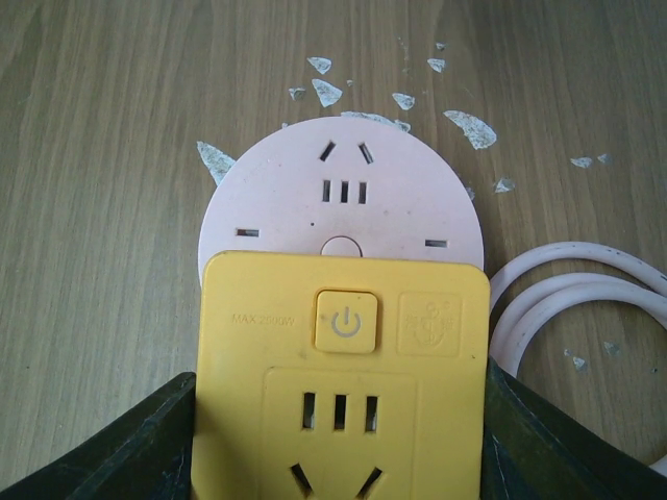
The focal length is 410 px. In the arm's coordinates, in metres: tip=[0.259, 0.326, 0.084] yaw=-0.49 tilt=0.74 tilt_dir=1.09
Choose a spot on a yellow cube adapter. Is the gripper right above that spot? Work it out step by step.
Yellow cube adapter: pixel (341, 367)
Where the gripper would land: (337, 391)
Error right in the picture ≈ 0.002 m
Error up in the picture ≈ 0.005 m
Picture right, in the arm's axes = (cos(yaw), sin(yaw)) = (cos(-0.49), sin(-0.49)) = (0.882, -0.471)
Picture up, in the arm's axes = (-sin(yaw), cos(yaw)) = (0.471, 0.882)
Move = error right × picture right + error up × picture up = 0.002 × (0.882, -0.471) + 0.005 × (0.471, 0.882) = (0.004, 0.003) m
Goal = tip + move = (0.259, 0.326) + (0.004, 0.003) = (0.263, 0.329) m
Length of the move = √(0.004² + 0.003²) = 0.005 m
Lined up (within 0.02 m)? 0.005 < 0.02, so yes
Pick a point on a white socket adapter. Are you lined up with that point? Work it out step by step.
White socket adapter: pixel (329, 186)
Where the gripper would land: (337, 391)
Error right in the picture ≈ -0.003 m
Error up in the picture ≈ 0.067 m
Picture right, in the arm's axes = (cos(yaw), sin(yaw)) = (cos(-0.49), sin(-0.49)) = (0.882, -0.471)
Picture up, in the arm's axes = (-sin(yaw), cos(yaw)) = (0.471, 0.882)
Move = error right × picture right + error up × picture up = -0.003 × (0.882, -0.471) + 0.067 × (0.471, 0.882) = (0.029, 0.061) m
Goal = tip + move = (0.259, 0.326) + (0.029, 0.061) = (0.288, 0.387) m
Length of the move = √(0.029² + 0.061²) = 0.068 m
Lined up (within 0.02 m)? 0.068 ≥ 0.02, so no
